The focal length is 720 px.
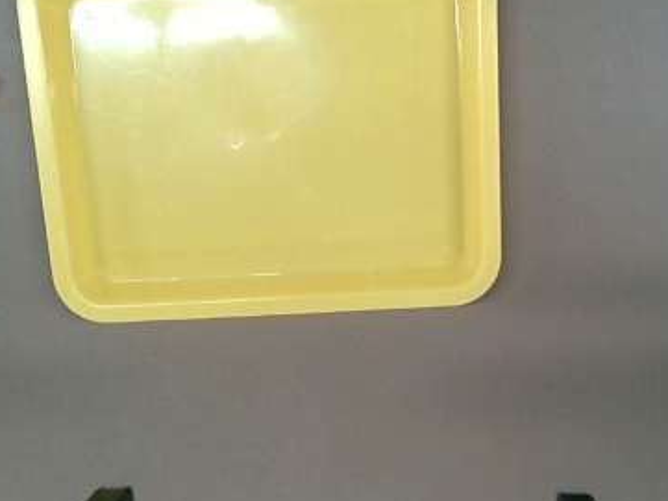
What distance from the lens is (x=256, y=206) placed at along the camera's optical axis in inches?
21.98

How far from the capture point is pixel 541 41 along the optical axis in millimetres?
523

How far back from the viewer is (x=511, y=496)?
23.14 inches

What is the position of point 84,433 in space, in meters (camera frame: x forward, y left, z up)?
(0.599, 0.201, -0.149)

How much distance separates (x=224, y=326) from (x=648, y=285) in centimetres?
33.8

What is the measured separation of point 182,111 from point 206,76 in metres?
0.032

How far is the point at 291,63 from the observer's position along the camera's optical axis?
0.537 meters

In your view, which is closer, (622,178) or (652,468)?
(622,178)

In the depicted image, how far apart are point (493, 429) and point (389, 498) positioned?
0.104 metres

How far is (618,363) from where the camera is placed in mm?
562

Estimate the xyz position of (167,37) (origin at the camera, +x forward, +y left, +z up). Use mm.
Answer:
(539, 121, 157)

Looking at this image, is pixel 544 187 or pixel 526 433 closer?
pixel 544 187

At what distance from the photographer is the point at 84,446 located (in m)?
0.601

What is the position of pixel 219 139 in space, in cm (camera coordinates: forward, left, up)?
(55.1, 8.5, 8.4)

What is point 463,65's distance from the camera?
0.525m

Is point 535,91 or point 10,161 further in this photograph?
point 10,161

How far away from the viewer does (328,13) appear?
1.735 feet

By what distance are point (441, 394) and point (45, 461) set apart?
328 millimetres

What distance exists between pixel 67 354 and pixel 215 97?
0.775 ft

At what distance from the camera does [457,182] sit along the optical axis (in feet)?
1.793

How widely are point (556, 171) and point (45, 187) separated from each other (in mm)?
379
